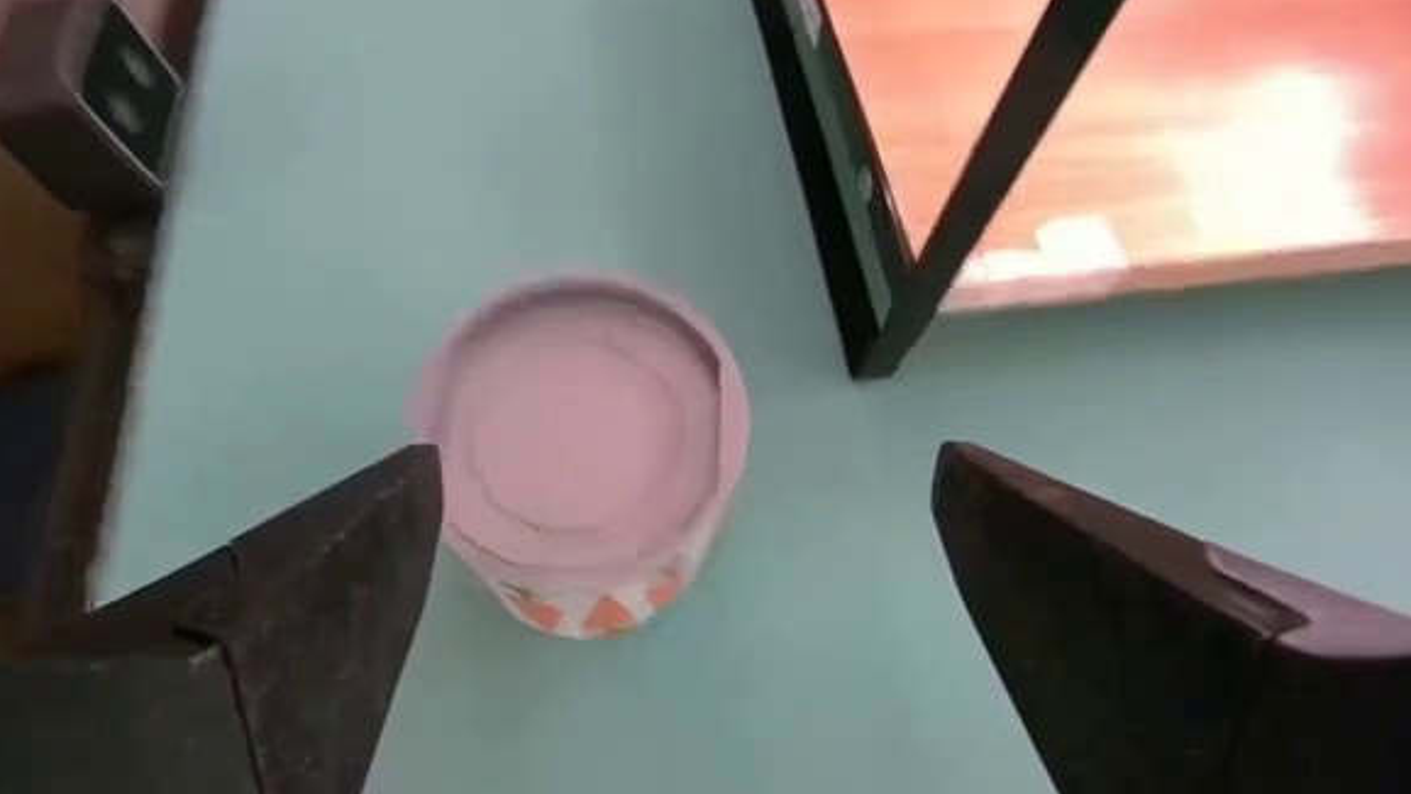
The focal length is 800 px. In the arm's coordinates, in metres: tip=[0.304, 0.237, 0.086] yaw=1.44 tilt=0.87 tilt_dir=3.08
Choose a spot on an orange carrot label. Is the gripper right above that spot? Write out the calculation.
Orange carrot label: at (606, 614)
Where the gripper would land: (708, 588)
Offset right in the picture: about -0.020 m
Offset up in the picture: about -0.006 m
Picture right, in the arm's axes = (cos(yaw), sin(yaw)) = (cos(1.44), sin(1.44)) = (0.130, 0.991)
Picture up, in the arm's axes = (-sin(yaw), cos(yaw)) = (-0.991, 0.130)
Move = offset right * picture right + offset up * picture up = -0.020 * (0.130, 0.991) + (-0.006) * (-0.991, 0.130) = (0.003, -0.021) m
Goal = tip + move = (0.304, 0.237) + (0.003, -0.021) = (0.307, 0.216) m
Distance to move = sqrt(0.003^2 + (-0.021)^2) = 0.021 m
Lined up (within 0.02 m)? 0.021 >= 0.02, so no
